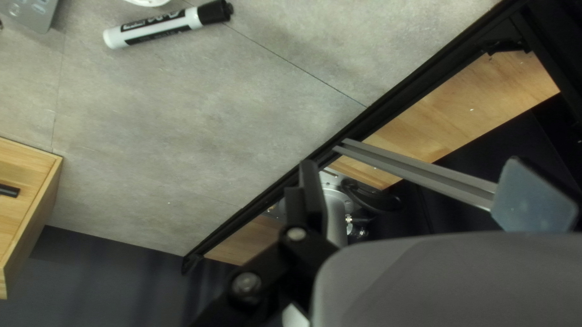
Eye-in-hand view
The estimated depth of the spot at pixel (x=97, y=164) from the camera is 49.2 centimetres.
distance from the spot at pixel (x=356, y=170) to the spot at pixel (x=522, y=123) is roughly 27.2 centimetres
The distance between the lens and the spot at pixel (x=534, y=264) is 7.4 centimetres.
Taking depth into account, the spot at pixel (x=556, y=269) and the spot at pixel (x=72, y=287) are 83.8 centimetres apart.
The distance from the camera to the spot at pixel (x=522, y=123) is 50.9 centimetres.
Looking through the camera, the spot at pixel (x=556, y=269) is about 7.3 centimetres away.
